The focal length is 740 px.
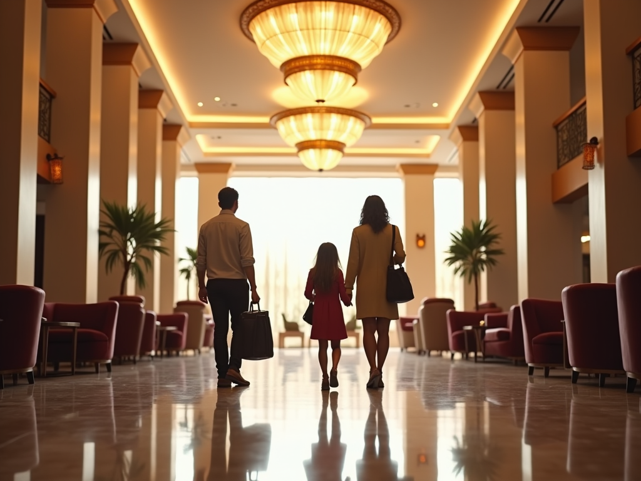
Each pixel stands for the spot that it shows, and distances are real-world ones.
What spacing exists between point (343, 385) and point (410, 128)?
35.9 feet

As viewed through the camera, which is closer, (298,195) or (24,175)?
(24,175)

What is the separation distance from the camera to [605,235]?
7.89 m

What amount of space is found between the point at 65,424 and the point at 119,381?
309 cm

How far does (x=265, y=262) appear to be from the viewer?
64.9ft

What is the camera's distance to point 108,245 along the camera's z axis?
10812 mm

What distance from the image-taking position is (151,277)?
13477 mm

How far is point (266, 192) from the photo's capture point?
65.7 feet

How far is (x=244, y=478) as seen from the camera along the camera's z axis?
2297 millimetres

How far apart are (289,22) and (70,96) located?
306 centimetres

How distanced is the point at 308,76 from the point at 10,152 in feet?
16.7

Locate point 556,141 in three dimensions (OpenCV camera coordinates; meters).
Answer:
(3.45, -1.44, 10.88)

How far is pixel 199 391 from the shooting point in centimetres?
545

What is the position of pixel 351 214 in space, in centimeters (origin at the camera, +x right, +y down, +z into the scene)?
(84, -70, 2003)

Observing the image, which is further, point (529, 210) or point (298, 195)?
point (298, 195)

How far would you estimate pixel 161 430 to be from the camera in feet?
10.8

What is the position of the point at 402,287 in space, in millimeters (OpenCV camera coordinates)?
(630, 357, 5691)

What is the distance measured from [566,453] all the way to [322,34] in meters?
8.45

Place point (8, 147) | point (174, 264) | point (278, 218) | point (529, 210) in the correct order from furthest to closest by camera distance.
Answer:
point (278, 218) > point (174, 264) > point (529, 210) > point (8, 147)

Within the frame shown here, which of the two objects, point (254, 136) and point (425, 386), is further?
point (254, 136)

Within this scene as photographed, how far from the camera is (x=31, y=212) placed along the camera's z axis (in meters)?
7.43

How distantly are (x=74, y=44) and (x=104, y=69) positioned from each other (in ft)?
6.53

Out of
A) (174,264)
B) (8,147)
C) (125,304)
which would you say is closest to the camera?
(8,147)
